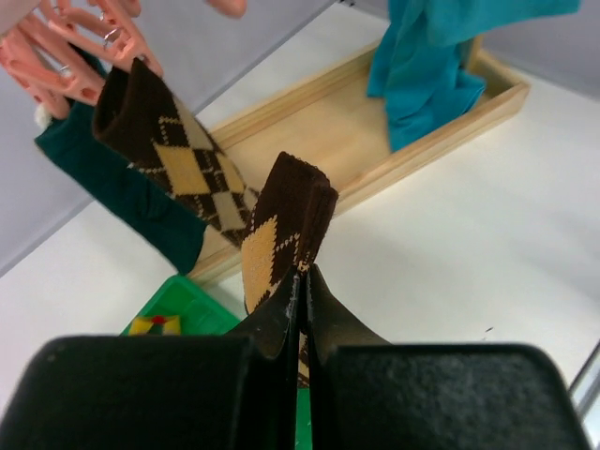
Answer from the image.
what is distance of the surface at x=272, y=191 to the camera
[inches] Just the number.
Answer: 7.3
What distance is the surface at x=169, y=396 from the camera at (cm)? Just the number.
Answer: 3.1
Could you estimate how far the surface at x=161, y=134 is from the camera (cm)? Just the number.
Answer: 21.8
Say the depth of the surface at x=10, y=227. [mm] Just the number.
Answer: 599
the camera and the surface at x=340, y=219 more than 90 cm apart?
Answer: no
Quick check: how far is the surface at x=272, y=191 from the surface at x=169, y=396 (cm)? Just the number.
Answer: 15.8
